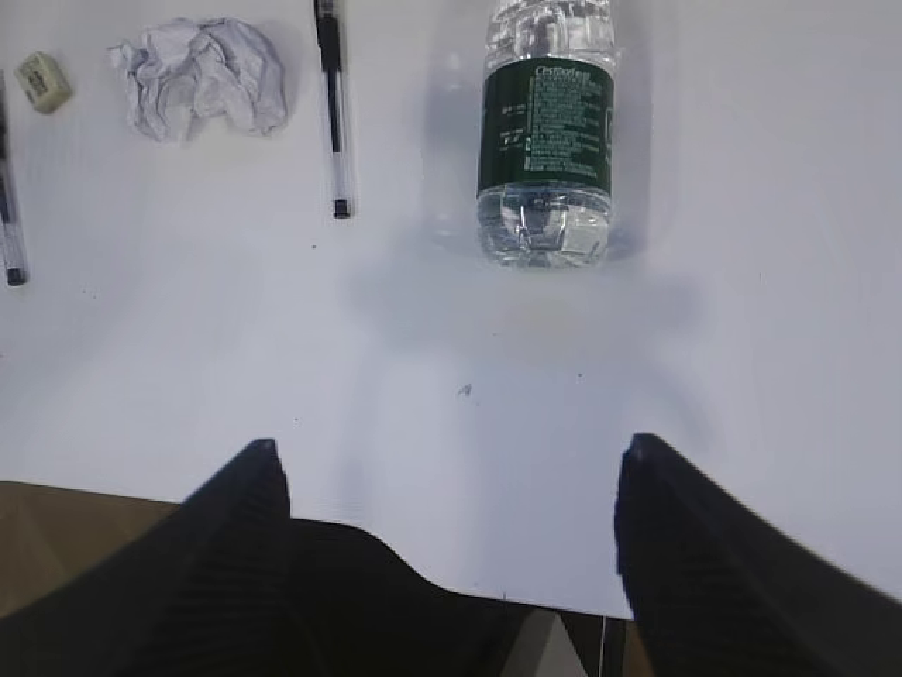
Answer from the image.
You point straight at the bottle seen at 548,133 after moving 46 mm right and 21 mm up.
Along the gripper's pointing direction, the bottle seen at 548,133 lies ahead of the fingertips by 194 mm.
